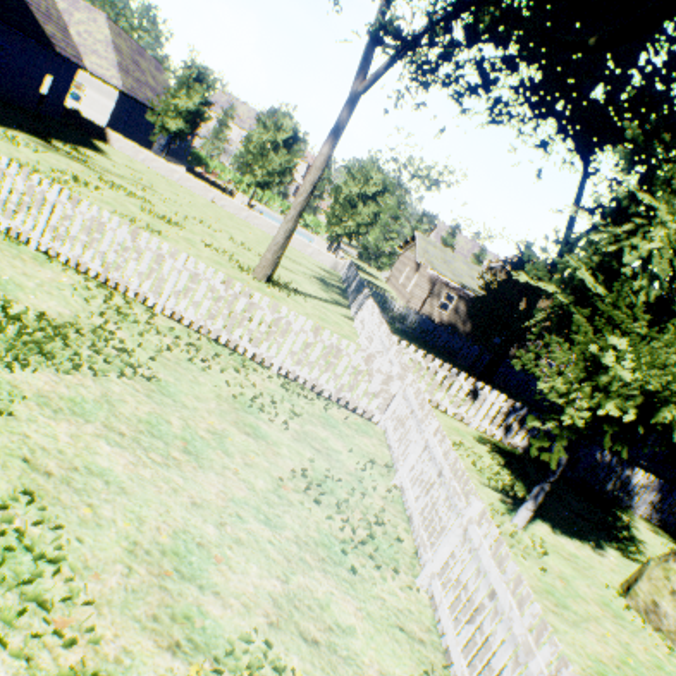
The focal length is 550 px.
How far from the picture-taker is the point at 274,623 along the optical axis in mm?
4722

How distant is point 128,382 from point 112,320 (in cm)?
215

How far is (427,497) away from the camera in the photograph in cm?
766

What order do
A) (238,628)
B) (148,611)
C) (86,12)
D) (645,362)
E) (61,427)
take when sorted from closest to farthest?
1. (148,611)
2. (238,628)
3. (61,427)
4. (645,362)
5. (86,12)

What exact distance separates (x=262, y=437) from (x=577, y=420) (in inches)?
195

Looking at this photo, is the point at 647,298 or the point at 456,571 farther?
the point at 647,298

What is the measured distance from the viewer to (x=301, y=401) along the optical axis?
10.3 meters

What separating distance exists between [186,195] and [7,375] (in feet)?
95.5

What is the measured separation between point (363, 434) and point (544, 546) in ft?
12.6

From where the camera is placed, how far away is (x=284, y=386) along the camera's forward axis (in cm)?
1060

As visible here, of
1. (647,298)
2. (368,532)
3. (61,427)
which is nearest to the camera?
(61,427)

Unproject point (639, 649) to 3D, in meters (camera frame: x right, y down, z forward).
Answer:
(4.50, 4.66, 7.98)

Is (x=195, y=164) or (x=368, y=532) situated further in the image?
(x=195, y=164)

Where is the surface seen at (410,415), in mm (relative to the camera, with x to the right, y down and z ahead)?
(1336, 1445, 10075)

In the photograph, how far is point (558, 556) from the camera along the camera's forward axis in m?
9.81

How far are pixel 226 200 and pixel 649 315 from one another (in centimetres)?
3270

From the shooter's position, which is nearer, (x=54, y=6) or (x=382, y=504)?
(x=382, y=504)

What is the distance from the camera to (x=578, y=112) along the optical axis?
67.9 feet

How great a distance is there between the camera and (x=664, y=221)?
8712 mm

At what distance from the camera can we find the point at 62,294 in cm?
912

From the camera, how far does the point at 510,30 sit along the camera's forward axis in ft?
51.8

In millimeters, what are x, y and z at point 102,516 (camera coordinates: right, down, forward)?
(-2091, 1599, 4865)

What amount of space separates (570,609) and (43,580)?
729 cm
